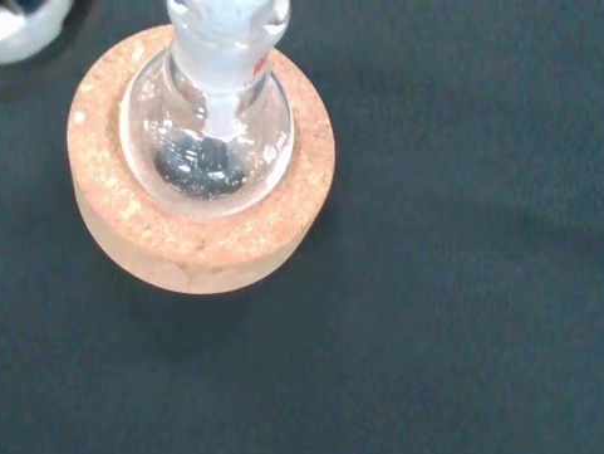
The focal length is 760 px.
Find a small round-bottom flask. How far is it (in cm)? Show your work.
Location: (206, 128)
Opposite edges: (122, 108), (289, 108)
Size in the image = 289 − 122 = 167 px
Actual size ≈ 4.7 cm
Depth = focal length × actual size / size in the image = 760 × 4.7 / 167 = 21.4 cm
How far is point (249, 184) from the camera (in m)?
0.219
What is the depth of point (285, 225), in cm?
22.3
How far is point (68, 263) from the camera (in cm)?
23.6
